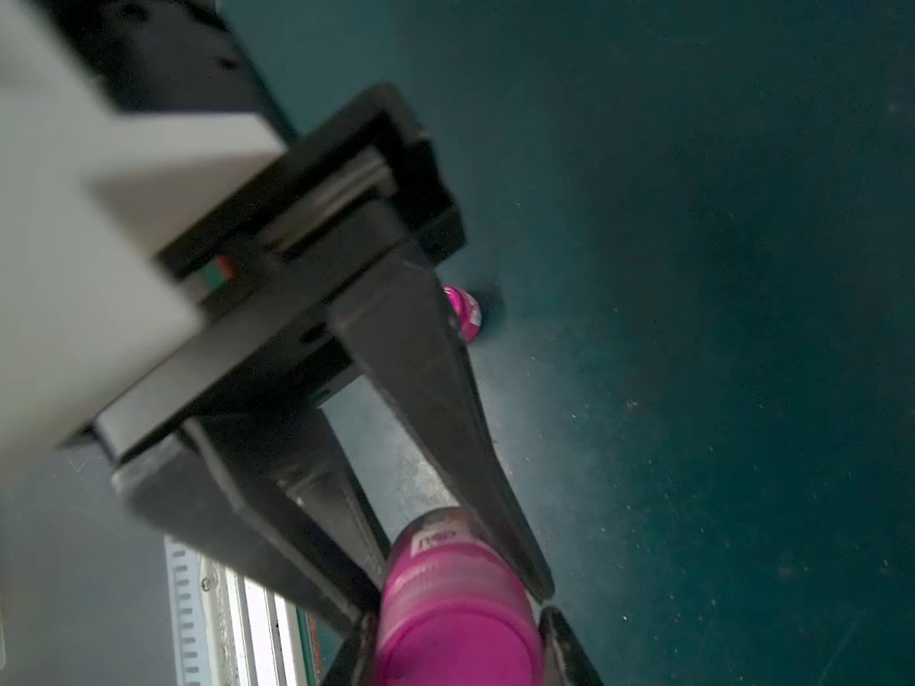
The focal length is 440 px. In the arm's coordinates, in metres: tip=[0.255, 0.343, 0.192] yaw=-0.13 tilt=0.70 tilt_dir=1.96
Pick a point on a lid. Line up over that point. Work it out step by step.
Lid: at (457, 671)
Going straight down, the gripper lands at: (451, 635)
Gap right in the image: about 0.007 m
Gap up in the image: about 0.000 m
Image right, in the arm's axes = (cos(yaw), sin(yaw)) = (cos(-0.13), sin(-0.13)) = (0.992, -0.130)
Image up, in the arm's axes = (-sin(yaw), cos(yaw)) = (0.130, 0.992)
Move = gap right * image right + gap up * image up = 0.007 * (0.992, -0.130) + 0.000 * (0.130, 0.992) = (0.007, -0.001) m
Goal = tip + move = (0.255, 0.343) + (0.007, -0.001) = (0.262, 0.342) m
Distance to move = sqrt(0.007^2 + (-0.001)^2) = 0.007 m
Already lined up (within 0.02 m)? 0.007 < 0.02, so yes
